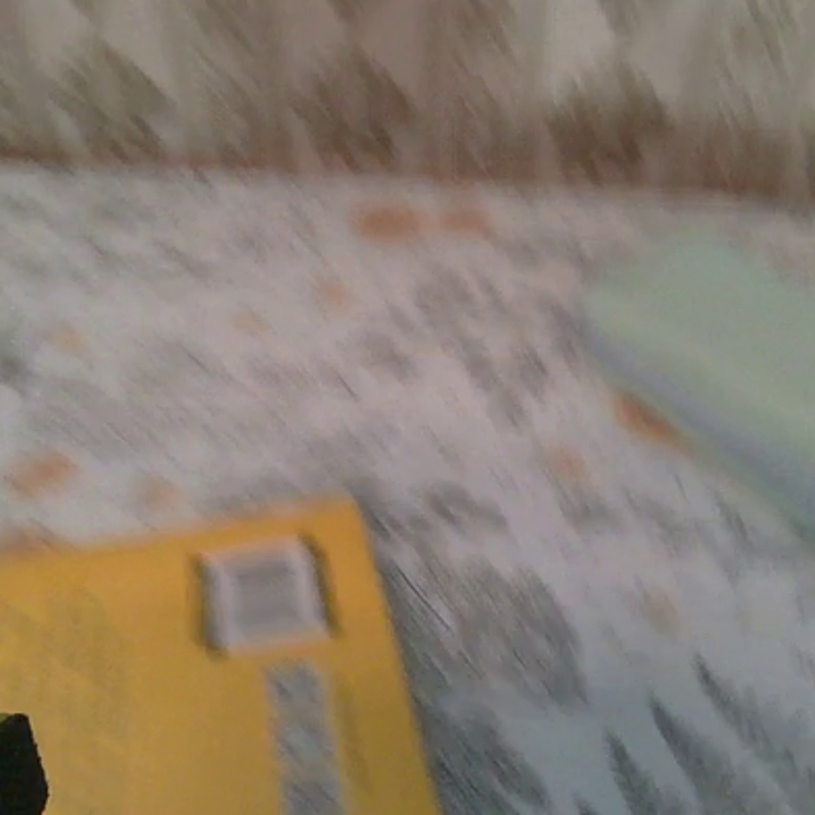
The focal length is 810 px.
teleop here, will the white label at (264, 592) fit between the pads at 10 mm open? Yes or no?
no
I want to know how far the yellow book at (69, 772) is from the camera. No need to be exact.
around 201 mm
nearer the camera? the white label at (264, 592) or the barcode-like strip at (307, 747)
the barcode-like strip
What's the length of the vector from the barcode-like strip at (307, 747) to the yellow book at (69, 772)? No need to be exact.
around 60 mm
